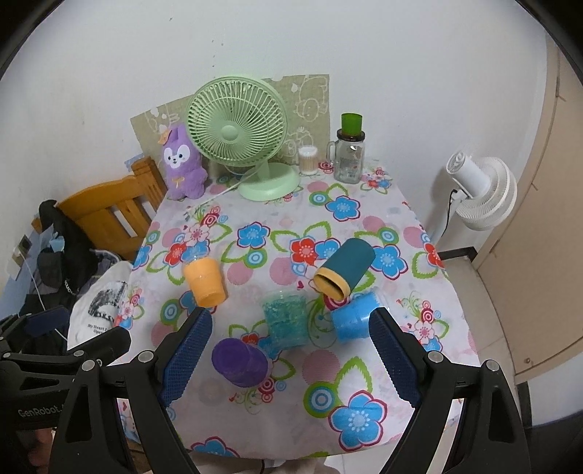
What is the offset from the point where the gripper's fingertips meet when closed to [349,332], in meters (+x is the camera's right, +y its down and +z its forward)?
(0.082, 0.079, 0.161)

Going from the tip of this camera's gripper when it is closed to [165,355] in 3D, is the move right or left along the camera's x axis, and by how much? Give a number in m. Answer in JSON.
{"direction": "left", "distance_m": 0.052}

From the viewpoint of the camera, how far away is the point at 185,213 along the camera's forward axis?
55.9 cm

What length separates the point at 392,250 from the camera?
0.428m

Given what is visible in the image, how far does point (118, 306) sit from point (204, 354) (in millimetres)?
431

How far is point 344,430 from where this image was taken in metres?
0.236

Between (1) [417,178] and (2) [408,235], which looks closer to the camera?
(2) [408,235]

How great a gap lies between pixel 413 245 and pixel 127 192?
883 mm

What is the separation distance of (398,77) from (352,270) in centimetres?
59.0

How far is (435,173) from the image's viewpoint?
71.5 cm

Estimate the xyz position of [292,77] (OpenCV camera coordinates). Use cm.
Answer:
(0.8, -45.8, 46.9)

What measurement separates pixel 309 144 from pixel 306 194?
18.7cm

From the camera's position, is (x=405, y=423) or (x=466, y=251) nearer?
(x=405, y=423)

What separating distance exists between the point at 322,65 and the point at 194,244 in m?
0.573

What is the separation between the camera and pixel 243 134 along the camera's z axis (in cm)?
38.8

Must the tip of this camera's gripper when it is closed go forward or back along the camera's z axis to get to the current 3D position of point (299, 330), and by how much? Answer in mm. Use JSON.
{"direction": "forward", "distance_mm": 169}

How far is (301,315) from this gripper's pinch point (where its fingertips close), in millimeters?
190

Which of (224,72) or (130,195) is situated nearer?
(224,72)

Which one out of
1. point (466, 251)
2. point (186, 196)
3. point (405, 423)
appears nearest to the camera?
point (405, 423)

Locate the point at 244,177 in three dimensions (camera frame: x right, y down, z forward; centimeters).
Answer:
(-13.4, -21.2, 62.6)

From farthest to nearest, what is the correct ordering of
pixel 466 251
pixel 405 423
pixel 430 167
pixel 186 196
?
pixel 466 251
pixel 430 167
pixel 186 196
pixel 405 423

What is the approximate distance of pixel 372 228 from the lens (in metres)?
0.473

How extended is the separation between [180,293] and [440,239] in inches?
49.37

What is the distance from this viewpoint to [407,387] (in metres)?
0.066

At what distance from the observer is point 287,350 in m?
0.328

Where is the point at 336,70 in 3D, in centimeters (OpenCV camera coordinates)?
(12.5, -48.3, 45.6)

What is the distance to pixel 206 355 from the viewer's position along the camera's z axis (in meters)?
0.329
